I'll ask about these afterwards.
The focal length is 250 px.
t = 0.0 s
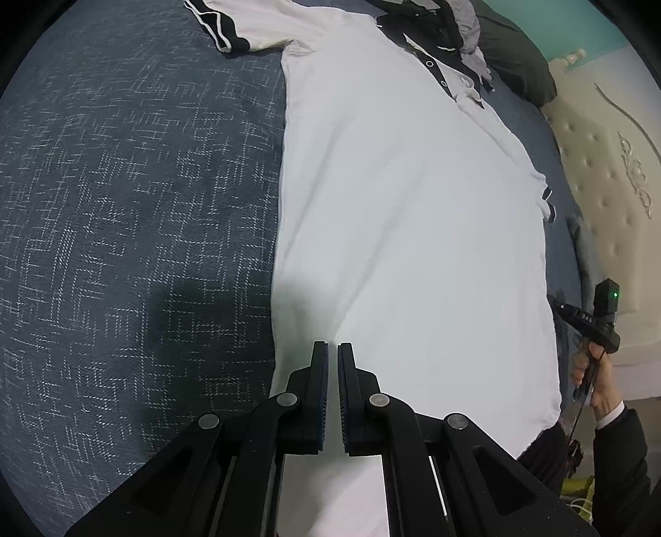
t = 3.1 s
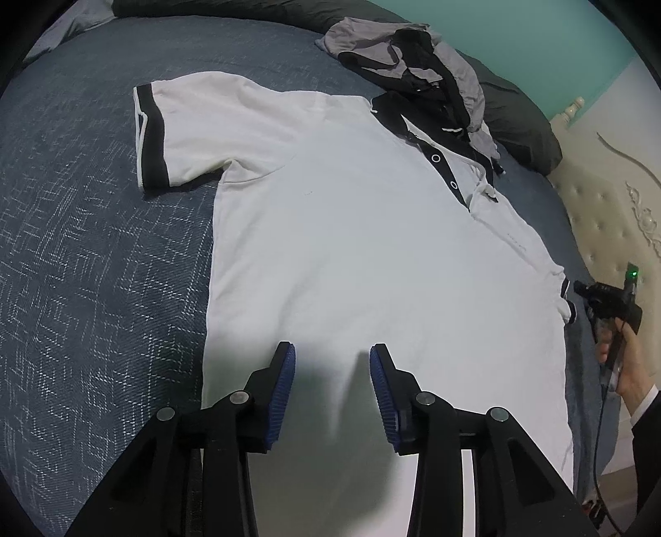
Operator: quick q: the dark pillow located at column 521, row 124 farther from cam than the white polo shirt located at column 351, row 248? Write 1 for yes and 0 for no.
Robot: 1
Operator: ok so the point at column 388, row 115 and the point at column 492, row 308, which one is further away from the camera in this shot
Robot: The point at column 388, row 115.
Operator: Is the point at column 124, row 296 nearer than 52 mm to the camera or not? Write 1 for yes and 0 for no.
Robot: 0
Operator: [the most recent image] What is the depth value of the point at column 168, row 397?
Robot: Approximately 93 mm.
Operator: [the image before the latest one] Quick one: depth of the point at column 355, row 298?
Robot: Approximately 144 mm.
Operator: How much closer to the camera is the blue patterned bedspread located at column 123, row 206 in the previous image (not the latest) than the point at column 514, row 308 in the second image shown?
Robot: 154 mm.
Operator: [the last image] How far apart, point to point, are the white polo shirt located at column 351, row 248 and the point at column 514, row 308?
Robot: Approximately 215 mm.
